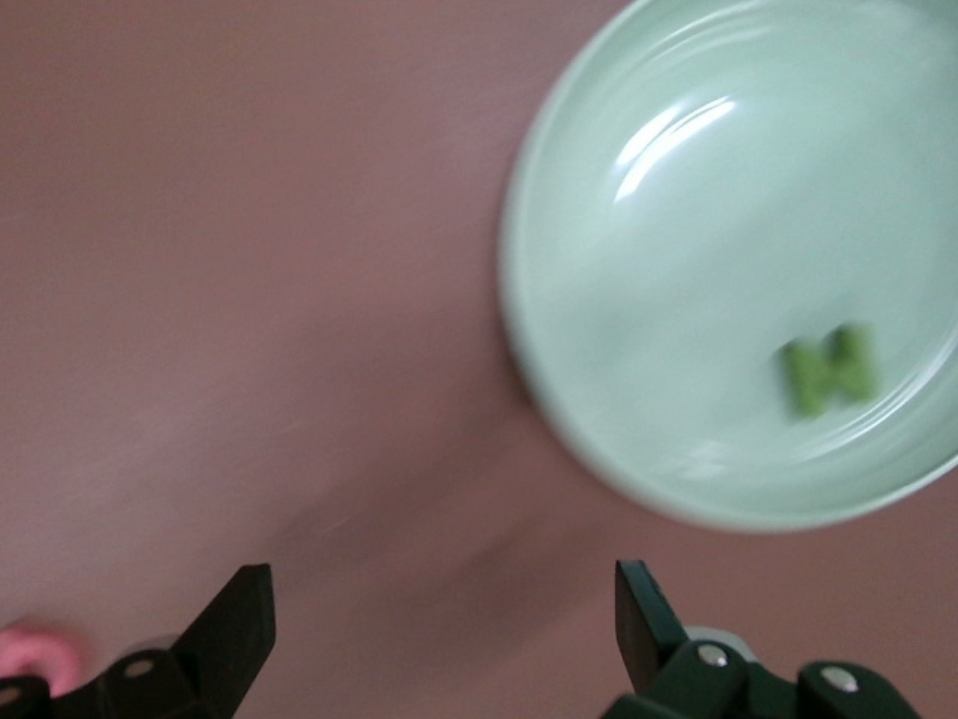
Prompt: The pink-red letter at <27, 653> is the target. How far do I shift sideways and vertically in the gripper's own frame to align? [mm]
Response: 181 millimeters to the left; 72 millimeters down

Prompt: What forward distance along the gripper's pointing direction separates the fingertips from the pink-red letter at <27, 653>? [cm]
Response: approximately 7.3 centimeters

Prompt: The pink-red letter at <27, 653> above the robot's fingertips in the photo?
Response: no

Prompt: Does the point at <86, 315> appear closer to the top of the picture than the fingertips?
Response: yes

